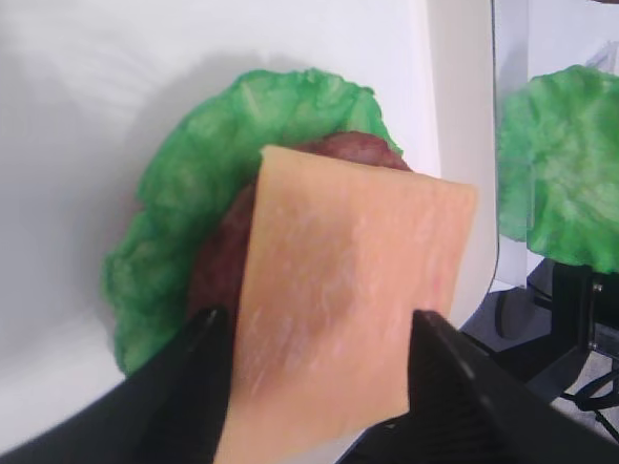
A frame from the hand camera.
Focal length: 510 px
Let me know the depth of the surface at 574,20. Answer in a sentence.
The surface at 574,20 sits 0.301 metres from the camera.

Checking: how far is the surface at 177,79 from my camera right now? Answer in a sentence.
The camera is separated from the surface at 177,79 by 0.144 metres.

Quick one: depth of the surface at 511,396? Answer in a sentence.
Measured from the camera, the surface at 511,396 is 0.081 metres away.

How much is the distance from the cheese near 349,297 to the surface at 50,202? Answer in a sentence.
The vector from the cheese near 349,297 to the surface at 50,202 has a length of 0.080 metres.

The cheese near 349,297 is less than 0.06 metres from camera, true?
No.

How far is the surface at 394,191 from where the picture was taken? Answer in a sentence.
The camera is separated from the surface at 394,191 by 0.137 metres.

